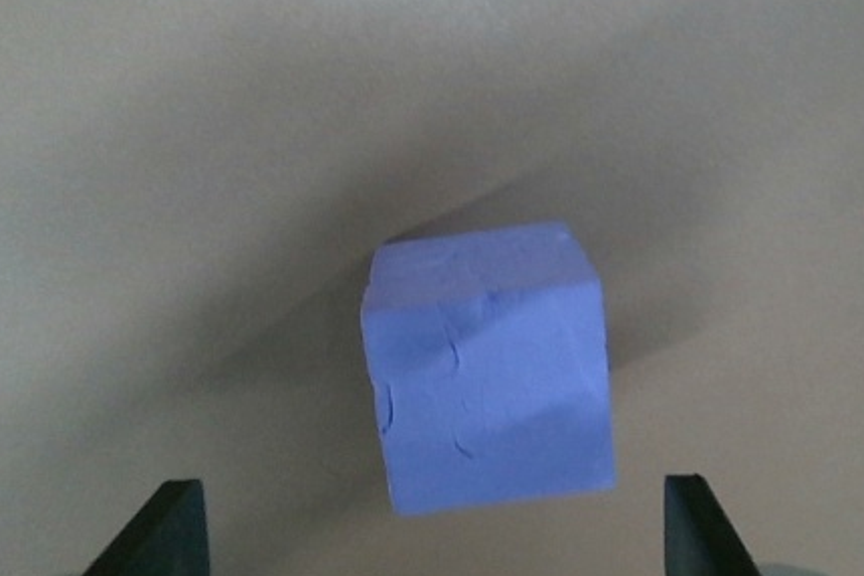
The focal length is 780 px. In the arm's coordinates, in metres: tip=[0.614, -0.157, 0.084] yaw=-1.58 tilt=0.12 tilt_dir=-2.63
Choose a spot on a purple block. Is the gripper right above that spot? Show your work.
Purple block: at (480, 321)
Where the gripper would land: (436, 420)
Error right in the image ≈ 0.012 m
Error up in the image ≈ 0.025 m
Image right, in the arm's axes = (cos(yaw), sin(yaw)) = (cos(-1.58), sin(-1.58)) = (-0.009, -1.000)
Image up, in the arm's axes = (-sin(yaw), cos(yaw)) = (1.000, -0.009)
Move = error right * image right + error up * image up = 0.012 * (-0.009, -1.000) + 0.025 * (1.000, -0.009) = (0.025, -0.012) m
Goal = tip + move = (0.614, -0.157) + (0.025, -0.012) = (0.639, -0.169) m
Distance to move = sqrt(0.025^2 + (-0.012)^2) = 0.028 m
Lined up (within 0.02 m)? 0.028 >= 0.02, so no
